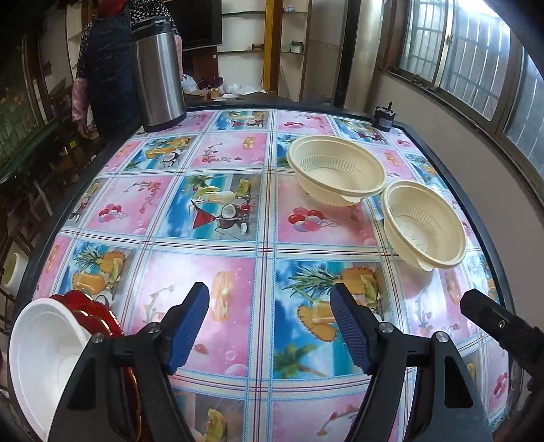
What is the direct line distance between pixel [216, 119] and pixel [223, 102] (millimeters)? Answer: about 121 millimetres
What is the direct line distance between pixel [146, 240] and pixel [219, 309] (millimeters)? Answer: about 133 millimetres
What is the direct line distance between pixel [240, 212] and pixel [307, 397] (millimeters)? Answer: about 222 millimetres
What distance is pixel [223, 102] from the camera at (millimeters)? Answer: about 525 millimetres
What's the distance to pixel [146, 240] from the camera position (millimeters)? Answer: about 233 millimetres
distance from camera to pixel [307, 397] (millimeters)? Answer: about 139 millimetres
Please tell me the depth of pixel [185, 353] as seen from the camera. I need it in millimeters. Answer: about 72 millimetres
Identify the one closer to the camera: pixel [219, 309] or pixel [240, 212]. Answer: pixel [219, 309]
